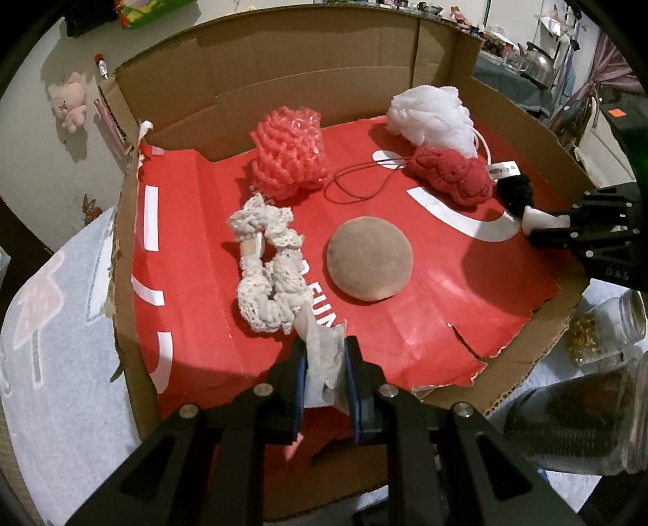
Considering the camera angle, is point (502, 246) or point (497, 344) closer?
point (497, 344)

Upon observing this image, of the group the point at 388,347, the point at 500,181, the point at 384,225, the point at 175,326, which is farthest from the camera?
the point at 500,181

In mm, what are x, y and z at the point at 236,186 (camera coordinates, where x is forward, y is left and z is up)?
(189, 74, 79)

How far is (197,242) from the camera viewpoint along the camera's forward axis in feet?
0.453

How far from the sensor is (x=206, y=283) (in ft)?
0.419

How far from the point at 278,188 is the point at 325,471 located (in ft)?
0.527

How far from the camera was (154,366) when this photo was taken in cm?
8.1

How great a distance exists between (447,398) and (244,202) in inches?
7.40

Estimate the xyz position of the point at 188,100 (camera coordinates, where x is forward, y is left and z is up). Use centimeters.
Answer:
(13.9, 11.1, 14.6)

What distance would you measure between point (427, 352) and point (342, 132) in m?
0.218

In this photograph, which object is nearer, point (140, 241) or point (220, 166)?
point (140, 241)

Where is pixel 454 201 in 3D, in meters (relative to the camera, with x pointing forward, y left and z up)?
(0.179, -0.108, 0.066)

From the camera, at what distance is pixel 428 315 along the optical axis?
0.451 feet

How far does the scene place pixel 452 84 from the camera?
0.693 feet

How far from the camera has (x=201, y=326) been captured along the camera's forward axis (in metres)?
0.114

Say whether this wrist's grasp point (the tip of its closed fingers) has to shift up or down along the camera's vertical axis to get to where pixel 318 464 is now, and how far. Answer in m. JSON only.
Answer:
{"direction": "down", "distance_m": 0.052}

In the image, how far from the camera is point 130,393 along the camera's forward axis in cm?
6.0

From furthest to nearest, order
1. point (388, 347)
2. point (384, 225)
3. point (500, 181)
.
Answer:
point (500, 181)
point (384, 225)
point (388, 347)

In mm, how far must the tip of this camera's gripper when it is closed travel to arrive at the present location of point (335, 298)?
29

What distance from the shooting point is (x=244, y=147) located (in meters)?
0.208

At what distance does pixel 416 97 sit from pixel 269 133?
0.455ft

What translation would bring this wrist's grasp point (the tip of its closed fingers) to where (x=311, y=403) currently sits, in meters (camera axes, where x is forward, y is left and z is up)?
(-0.030, 0.006, -0.020)

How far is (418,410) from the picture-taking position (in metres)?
0.068

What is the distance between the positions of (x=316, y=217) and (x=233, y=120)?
124 mm

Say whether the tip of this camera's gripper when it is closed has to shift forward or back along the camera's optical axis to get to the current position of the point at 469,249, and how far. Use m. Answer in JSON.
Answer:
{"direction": "forward", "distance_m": 0.028}

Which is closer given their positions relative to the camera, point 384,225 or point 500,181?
point 384,225

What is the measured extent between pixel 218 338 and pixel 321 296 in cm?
6.3
